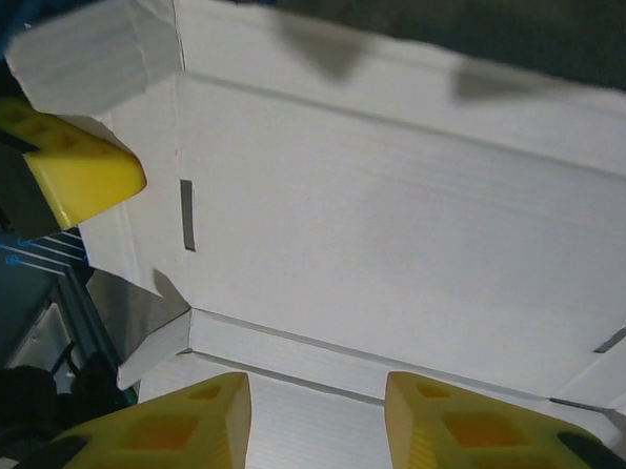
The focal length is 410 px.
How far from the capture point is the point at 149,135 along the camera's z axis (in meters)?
0.159

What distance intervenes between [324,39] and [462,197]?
73mm

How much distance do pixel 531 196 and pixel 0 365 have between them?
896 millimetres

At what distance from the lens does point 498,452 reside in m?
0.058

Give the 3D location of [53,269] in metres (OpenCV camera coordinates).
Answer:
(-0.451, 0.061, 0.705)

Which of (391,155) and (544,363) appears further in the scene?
(544,363)

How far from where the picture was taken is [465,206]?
5.99 inches

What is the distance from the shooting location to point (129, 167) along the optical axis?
16.5 centimetres

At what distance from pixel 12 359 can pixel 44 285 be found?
5.99 inches

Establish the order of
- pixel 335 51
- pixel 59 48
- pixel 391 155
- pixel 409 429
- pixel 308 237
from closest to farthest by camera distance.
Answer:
pixel 409 429
pixel 59 48
pixel 335 51
pixel 391 155
pixel 308 237

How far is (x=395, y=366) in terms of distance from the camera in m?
0.219

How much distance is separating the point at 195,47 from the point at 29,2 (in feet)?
1.881

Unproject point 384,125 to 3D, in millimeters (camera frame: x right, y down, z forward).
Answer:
(24, -36, 138)

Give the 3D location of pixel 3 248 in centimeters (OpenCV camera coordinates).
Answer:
(-48.9, 2.2, 64.1)

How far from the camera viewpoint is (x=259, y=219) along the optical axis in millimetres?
173

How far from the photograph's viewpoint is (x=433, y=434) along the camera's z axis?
6.3cm

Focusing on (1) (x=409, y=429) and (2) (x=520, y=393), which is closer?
(1) (x=409, y=429)

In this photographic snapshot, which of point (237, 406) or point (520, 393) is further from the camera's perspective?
point (520, 393)

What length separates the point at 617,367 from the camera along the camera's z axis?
19.5cm

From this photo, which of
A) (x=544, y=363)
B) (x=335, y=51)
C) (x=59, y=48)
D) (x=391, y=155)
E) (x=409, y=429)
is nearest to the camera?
(x=409, y=429)

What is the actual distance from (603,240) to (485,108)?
7.2 centimetres

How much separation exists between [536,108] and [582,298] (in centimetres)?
9.0

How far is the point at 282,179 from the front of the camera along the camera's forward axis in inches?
6.23
